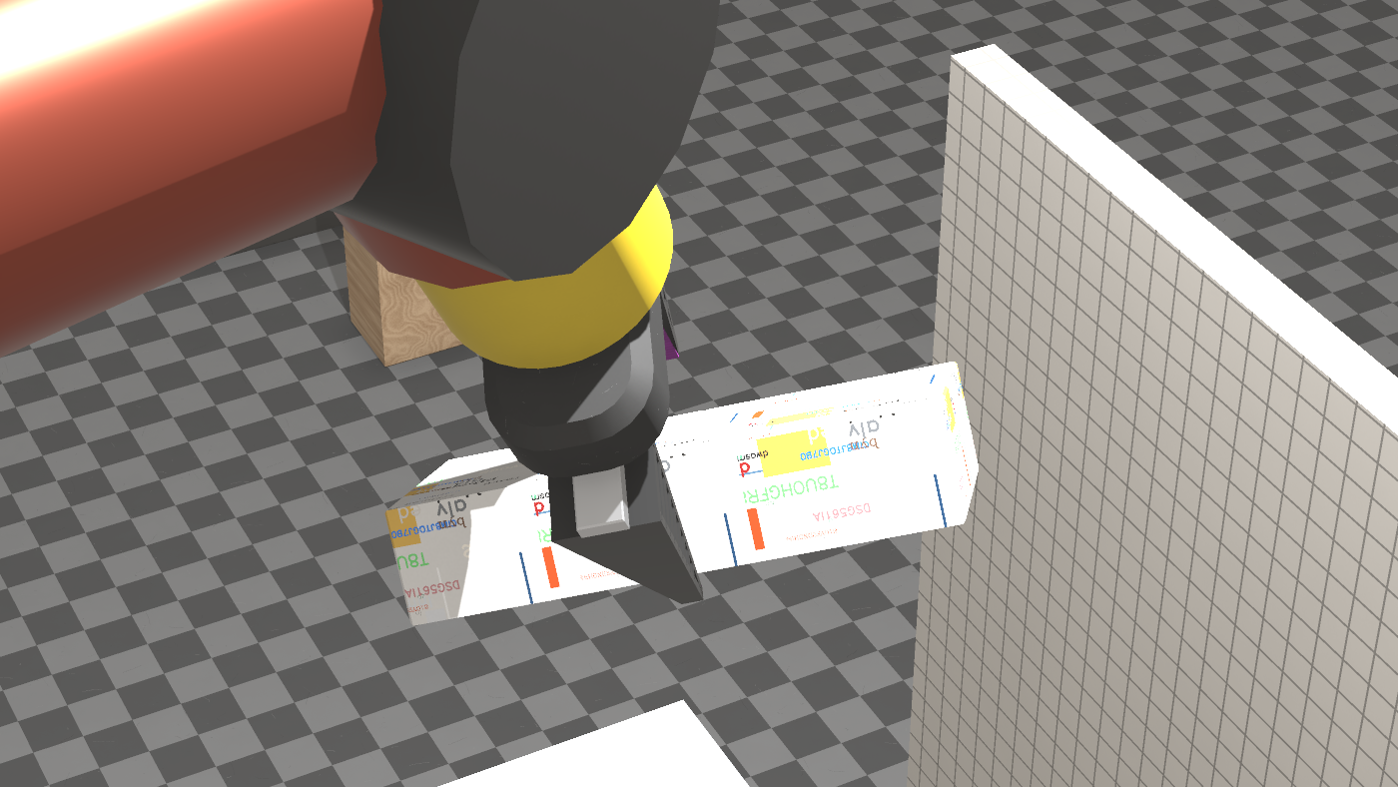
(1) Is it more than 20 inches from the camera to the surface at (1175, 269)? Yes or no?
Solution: Yes.
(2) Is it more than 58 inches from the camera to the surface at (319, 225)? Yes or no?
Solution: Yes.
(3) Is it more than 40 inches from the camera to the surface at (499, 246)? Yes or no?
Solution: No.
